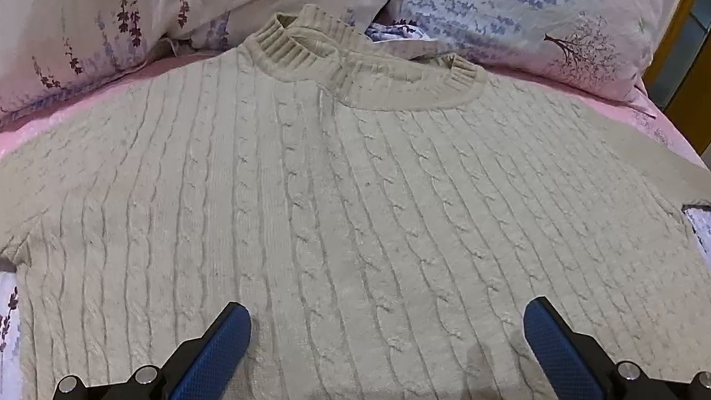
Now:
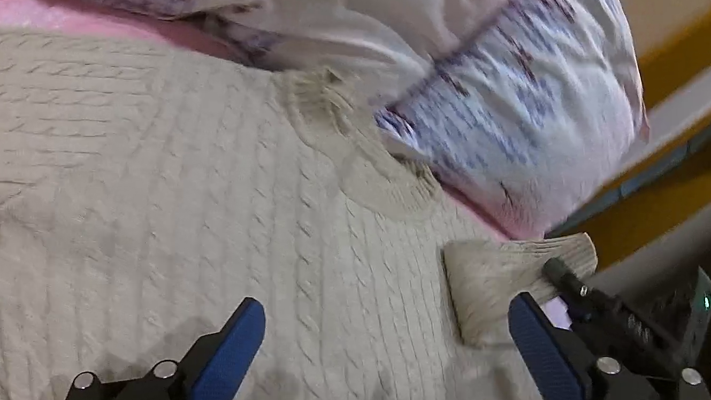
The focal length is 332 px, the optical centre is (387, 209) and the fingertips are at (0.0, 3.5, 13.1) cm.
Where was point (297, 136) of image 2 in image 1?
[275, 80]
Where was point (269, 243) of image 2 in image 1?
[259, 174]
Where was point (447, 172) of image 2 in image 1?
[480, 51]
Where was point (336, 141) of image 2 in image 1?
[318, 66]
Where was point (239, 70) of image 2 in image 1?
[208, 62]
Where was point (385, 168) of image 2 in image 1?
[401, 72]
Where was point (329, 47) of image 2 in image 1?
out of view
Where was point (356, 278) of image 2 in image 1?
[375, 176]
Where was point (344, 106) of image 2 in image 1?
[310, 33]
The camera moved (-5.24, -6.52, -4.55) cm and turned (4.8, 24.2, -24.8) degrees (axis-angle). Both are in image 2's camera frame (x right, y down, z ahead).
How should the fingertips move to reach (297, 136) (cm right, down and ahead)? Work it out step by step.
Same point in image 1: (275, 80)
Lens distortion: too large to triangulate
Estimated depth ≈ 22.2 cm
Right of the camera ≈ -6.3 cm
Down from the camera ≈ -5.1 cm
Offset = (right, down, depth) - fingertips = (-6.3, -5.1, 22.2) - (0.0, 3.5, 13.1) = (-6.3, -8.6, 9.1) cm
Would the fingertips close on that exact spot? no
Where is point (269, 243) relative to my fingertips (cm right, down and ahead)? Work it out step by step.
Same point in image 1: (259, 174)
Lens distortion: small
Without the rotation = (259, 174) rotated by (-4.8, -24.2, 24.8) degrees = (94, 95)
Parallax in x = 94 - 269 = -175 px
Pixels from centre = 94 - 387 = -293 px
Depth = (focal length × move right - pixels from centre × move ahead) / parallax = (332 × (-5.24) - (-293) × (-4.55)) / (-175) = (-1739.68 - 1333.15) / (-175) = -3072.83 / (-175) = 17.6 cm
Right of the camera ≈ -6.5 cm
Down from the camera ≈ 1.9 cm
Offset = (right, down, depth) - fingertips = (-6.5, 1.9, 17.6) - (0.0, 3.5, 13.1) = (-6.5, -1.6, 4.5) cm
Would the fingertips close on that exact spot? no
